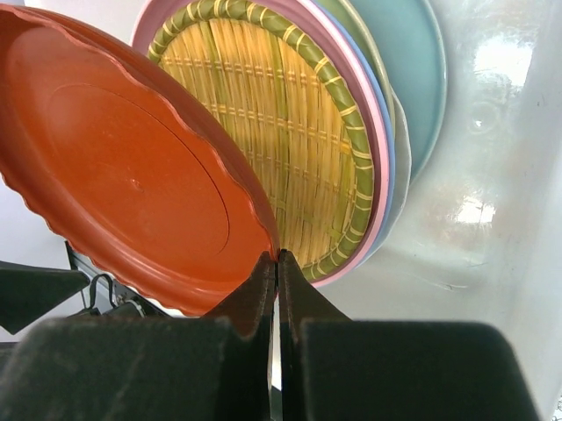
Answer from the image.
Input: how far apart pixel 215,39 and pixel 427,36
Report lengths in millimeters.
Output: 127mm
Input: Depth estimate for pixel 456,117, please. Report lengths in millimeters.
Output: 218mm
Input: How far into the scene is pixel 466,38, counting from the camera, in millimeters?
Output: 203mm
Input: how far away is pixel 466,38 from pixel 522,176
Report lengths in millimeters.
Output: 89mm
Input: please estimate depth for pixel 427,36
Report lengths in millimeters.
Output: 207mm
Input: How far would I have to move to get from pixel 111,141 to pixel 456,117 in a straight line, in millimeters?
Output: 201mm
Input: What is the depth value of pixel 215,39, in millimeters?
Output: 182mm
